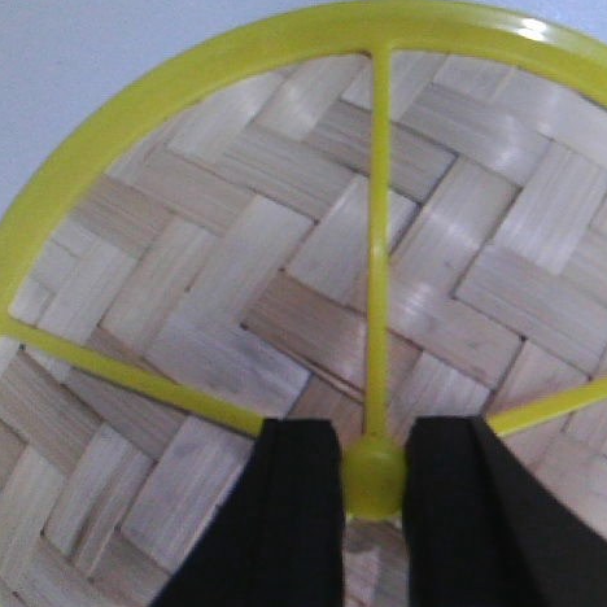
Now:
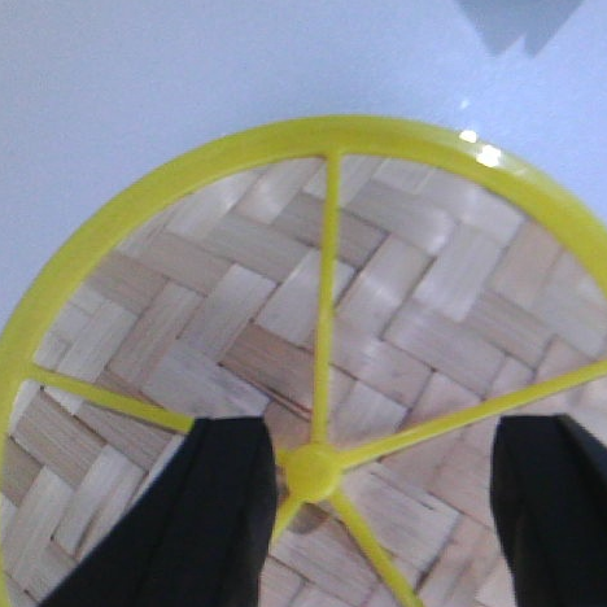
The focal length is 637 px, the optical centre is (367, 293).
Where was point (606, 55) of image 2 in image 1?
out of view
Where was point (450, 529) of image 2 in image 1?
hidden
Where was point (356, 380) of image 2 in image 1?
[421, 351]
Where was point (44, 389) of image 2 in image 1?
[25, 349]
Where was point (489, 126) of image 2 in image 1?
hidden
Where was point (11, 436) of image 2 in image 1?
out of view
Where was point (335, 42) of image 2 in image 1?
out of view
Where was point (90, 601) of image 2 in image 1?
on the gripper
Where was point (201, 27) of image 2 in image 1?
out of view
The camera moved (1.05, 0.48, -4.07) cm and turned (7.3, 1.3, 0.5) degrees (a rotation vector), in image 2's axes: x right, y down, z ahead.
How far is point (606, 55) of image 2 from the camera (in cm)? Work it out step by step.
In image 1: out of view, so can't triangulate
Depth by eye ~ 36.3 cm
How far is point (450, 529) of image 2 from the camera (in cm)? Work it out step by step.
In image 1: hidden, so can't triangulate
Depth by eye ~ 16.2 cm
